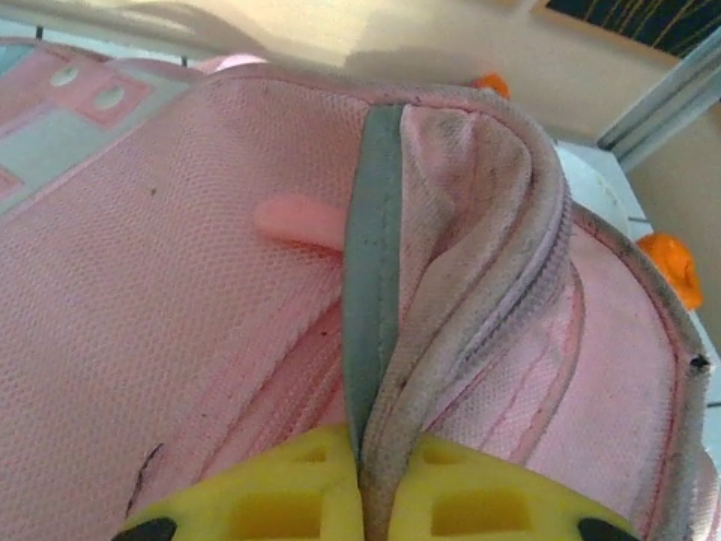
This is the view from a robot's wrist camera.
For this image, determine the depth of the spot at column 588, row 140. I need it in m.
0.727 meters

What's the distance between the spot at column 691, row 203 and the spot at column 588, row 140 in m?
0.140 meters

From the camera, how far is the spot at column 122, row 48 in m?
0.423 meters

